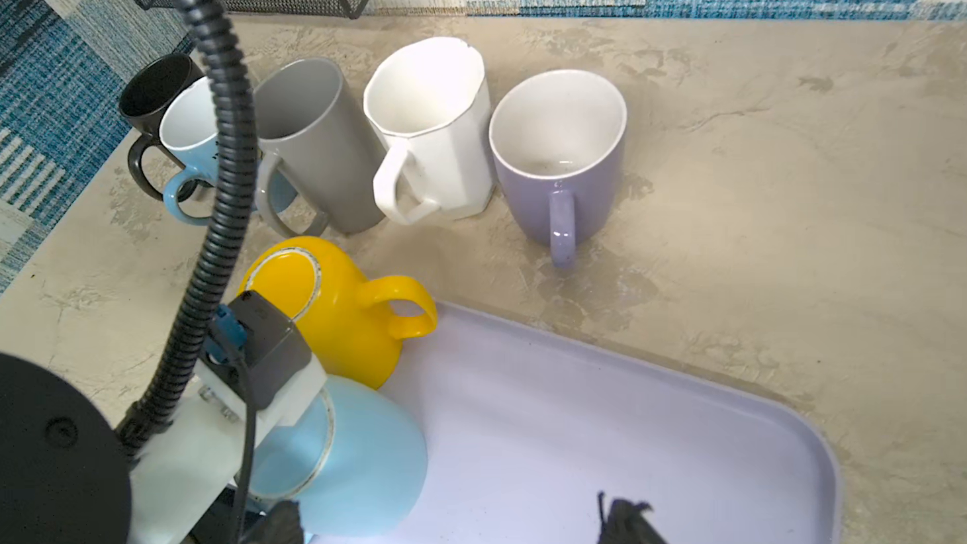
[request] Using the usual image convention with the origin at the top-left corner, which has a greater row index: the upturned yellow mug at (331, 319) or the light blue mug at (373, 470)?
[reply] the light blue mug
[request] Which half of the photo would a careless crop have to discard to lose the part of the lavender tray at (682, 435), left or right?
[reply] right
[request] If the upturned yellow mug at (331, 319) were pushed sideways toward the image's middle, would it go right or left?
[reply] right
[request] Which side of the lavender tray at (682, 435) do I nudge, left or right, so it ends up farther from the middle of the image?
[reply] left
